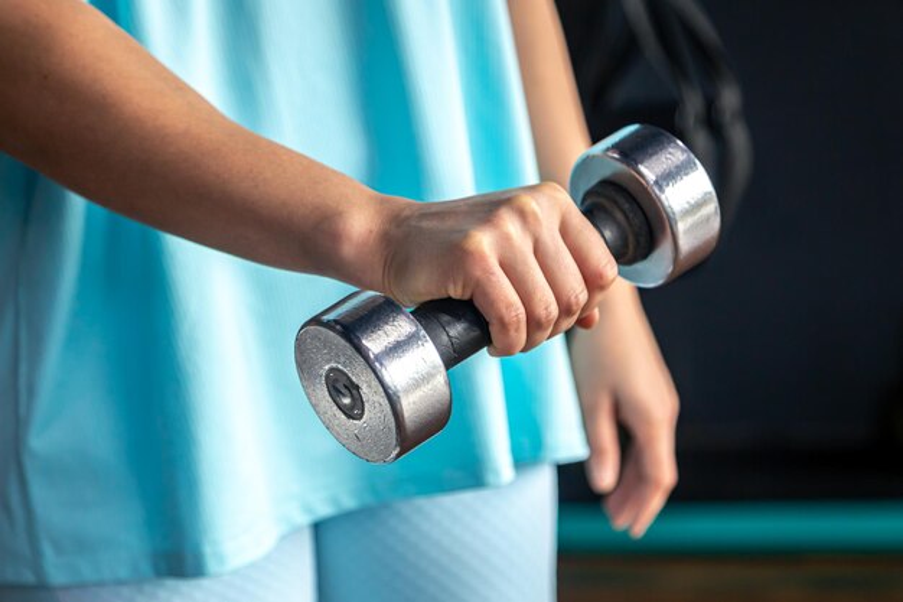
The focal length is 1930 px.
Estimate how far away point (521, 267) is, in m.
0.698
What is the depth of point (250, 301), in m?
0.877
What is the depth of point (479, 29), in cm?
95.9
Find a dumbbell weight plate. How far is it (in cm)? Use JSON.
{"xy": [384, 387], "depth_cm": 69.3}
